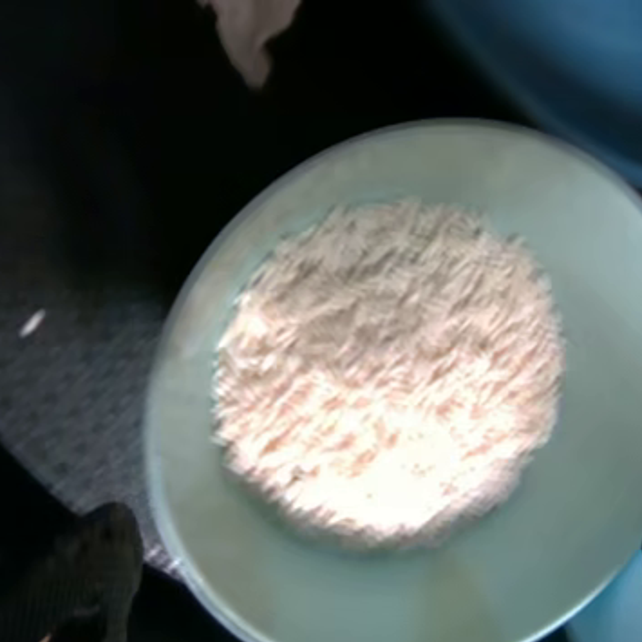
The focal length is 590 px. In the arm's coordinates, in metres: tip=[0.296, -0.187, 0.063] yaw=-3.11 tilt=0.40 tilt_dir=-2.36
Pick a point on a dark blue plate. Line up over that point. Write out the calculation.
Dark blue plate: pixel (575, 55)
Spot straight below the gripper: (327, 422)
Error right in the image ≈ 0.069 m
Error up in the image ≈ 0.093 m
Image right, in the arm's axes = (cos(yaw), sin(yaw)) = (cos(-3.11), sin(-3.11)) = (-1.000, -0.032)
Image up, in the arm's axes = (-sin(yaw), cos(yaw)) = (0.032, -1.000)
Move = error right · image right + error up · image up = 0.069 · (-1.000, -0.032) + 0.093 · (0.032, -1.000) = (-0.066, -0.095) m
Goal = tip + move = (0.296, -0.187) + (-0.066, -0.095) = (0.230, -0.282) m
Length of the move = √((-0.066)² + (-0.095)²) = 0.116 m
Already lined up (within 0.02 m)? 0.116 ≥ 0.02, so no
